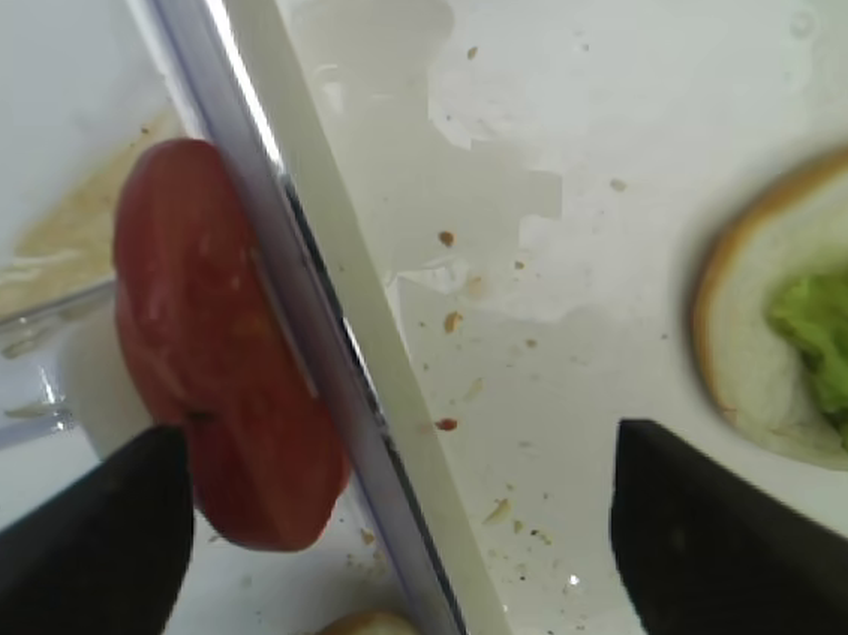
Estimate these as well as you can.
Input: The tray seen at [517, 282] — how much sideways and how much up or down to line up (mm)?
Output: 32 to the right; 5 up
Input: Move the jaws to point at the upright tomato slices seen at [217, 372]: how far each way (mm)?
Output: 35 to the left; 8 up
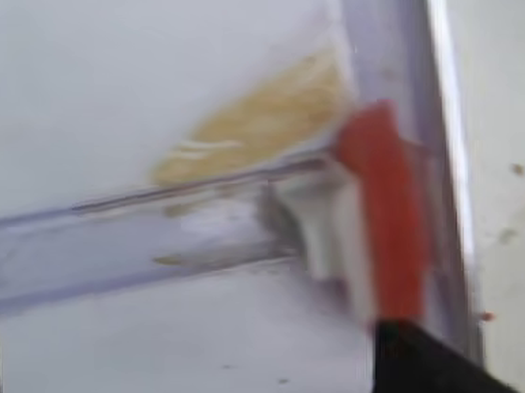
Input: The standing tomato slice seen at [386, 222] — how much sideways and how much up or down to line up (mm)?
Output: 55 to the right; 4 up
